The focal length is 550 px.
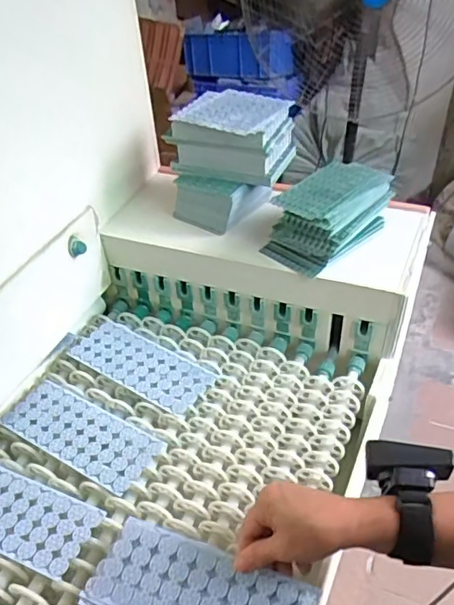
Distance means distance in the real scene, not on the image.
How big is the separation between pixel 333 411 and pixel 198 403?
0.162 metres

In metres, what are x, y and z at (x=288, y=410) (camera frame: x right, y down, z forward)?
(0.074, 0.132, 0.642)

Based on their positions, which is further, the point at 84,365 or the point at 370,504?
the point at 84,365

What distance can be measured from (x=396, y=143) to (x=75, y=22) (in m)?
2.047

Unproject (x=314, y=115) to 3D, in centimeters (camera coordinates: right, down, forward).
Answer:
(36.6, -75.4, 245.8)

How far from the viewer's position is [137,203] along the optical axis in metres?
0.835

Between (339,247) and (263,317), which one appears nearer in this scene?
(339,247)

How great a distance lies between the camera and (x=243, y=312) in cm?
75.6

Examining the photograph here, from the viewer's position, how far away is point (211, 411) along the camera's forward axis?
64.4 centimetres

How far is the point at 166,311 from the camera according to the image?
2.660 feet

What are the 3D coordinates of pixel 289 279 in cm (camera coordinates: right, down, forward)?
(7.8, -2.3, 69.1)

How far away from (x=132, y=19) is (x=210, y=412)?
504 millimetres

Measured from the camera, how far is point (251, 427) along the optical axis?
0.622m

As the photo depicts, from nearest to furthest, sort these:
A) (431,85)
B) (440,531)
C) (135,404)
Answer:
(440,531) < (135,404) < (431,85)

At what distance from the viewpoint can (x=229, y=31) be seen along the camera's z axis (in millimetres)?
2633

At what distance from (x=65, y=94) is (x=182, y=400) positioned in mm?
396

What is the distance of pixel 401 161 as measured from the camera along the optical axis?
2.565m

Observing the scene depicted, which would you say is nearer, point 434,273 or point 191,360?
point 191,360

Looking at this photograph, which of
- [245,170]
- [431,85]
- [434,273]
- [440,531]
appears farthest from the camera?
[434,273]

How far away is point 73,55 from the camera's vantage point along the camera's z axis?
0.699 meters

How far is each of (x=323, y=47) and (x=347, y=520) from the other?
242.3 centimetres

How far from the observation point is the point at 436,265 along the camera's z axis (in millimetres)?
2512

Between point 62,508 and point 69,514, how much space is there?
1.2cm
